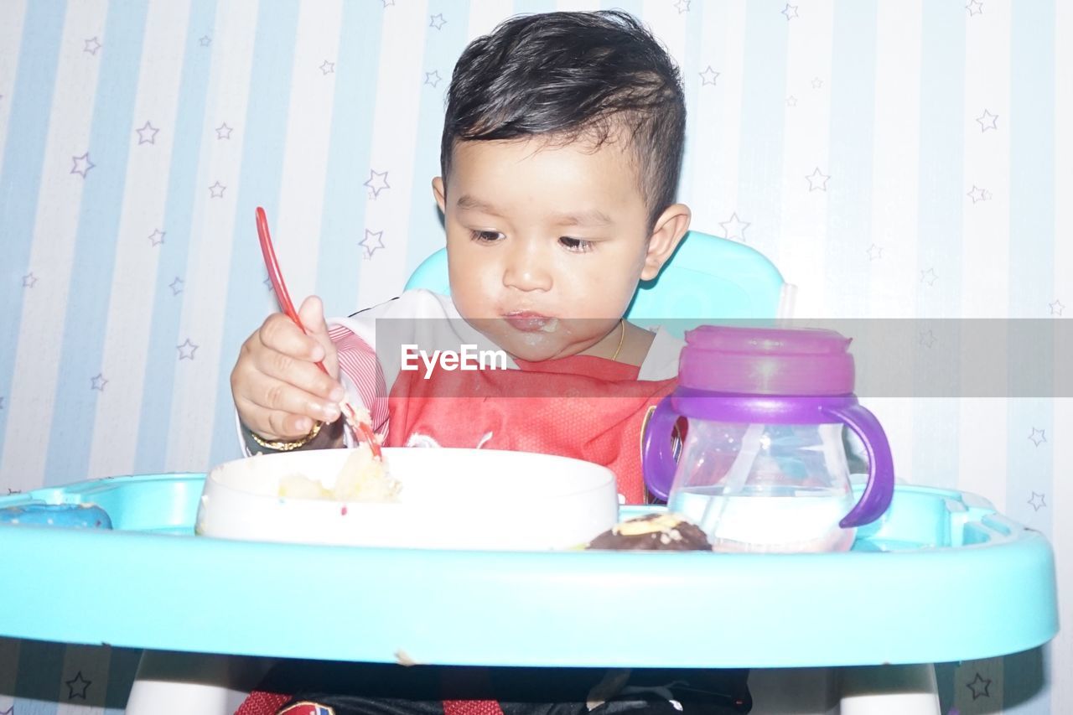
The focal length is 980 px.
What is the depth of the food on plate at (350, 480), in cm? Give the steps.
Opposite edges: (278, 486), (400, 486)
True size ≈ 7.7 cm
Apparent size = 400 - 278 = 122 px
Distance = focal length * true size / apparent size = 980 * 7.7 / 122 = 61.9 cm
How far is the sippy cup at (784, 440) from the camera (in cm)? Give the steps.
Opposite edges: (642, 440), (888, 440)
True size ≈ 14.4 cm
Apparent size = 888 - 642 = 246 px
Distance = focal length * true size / apparent size = 980 * 14.4 / 246 = 57.4 cm
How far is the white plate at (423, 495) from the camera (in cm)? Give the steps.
Opposite edges: (203, 493), (619, 503)
True size ≈ 20.6 cm
Apparent size = sqrt((619 - 203)^2 + (503 - 493)^2) = 416 px
Distance = focal length * true size / apparent size = 980 * 20.6 / 416 = 48.5 cm
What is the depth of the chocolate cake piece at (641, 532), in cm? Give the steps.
Opposite edges: (587, 546), (711, 546)
True size ≈ 6.5 cm
Apparent size = 711 - 587 = 124 px
Distance = focal length * true size / apparent size = 980 * 6.5 / 124 = 51.4 cm
